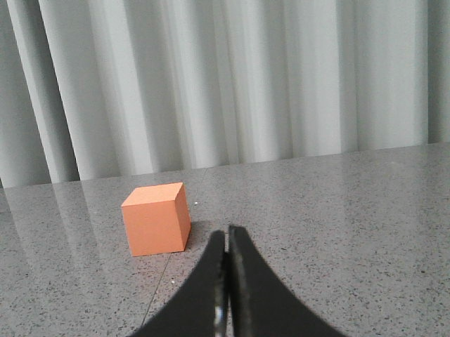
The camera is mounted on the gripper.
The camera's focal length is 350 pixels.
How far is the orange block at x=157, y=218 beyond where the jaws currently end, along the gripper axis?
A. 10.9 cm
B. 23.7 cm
B.
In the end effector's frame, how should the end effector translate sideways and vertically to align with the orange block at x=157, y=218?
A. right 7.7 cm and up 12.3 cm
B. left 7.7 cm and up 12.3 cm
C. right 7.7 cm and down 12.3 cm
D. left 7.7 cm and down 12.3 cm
D.
